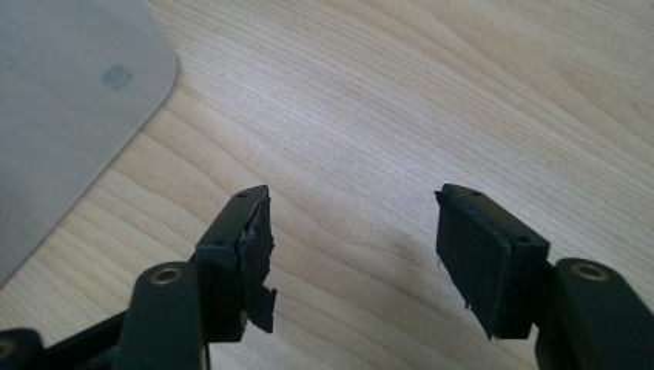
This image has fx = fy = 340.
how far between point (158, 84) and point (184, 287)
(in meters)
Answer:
0.118 m or so.
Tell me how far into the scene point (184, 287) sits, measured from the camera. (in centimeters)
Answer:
Maybe 6.1 cm.
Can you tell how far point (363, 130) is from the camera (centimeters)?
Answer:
I'd say 13.9 cm.
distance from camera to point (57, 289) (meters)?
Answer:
Roughly 0.121 m.
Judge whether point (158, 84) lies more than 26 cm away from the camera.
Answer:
Nope.
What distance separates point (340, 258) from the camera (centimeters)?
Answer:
Roughly 12.2 cm.
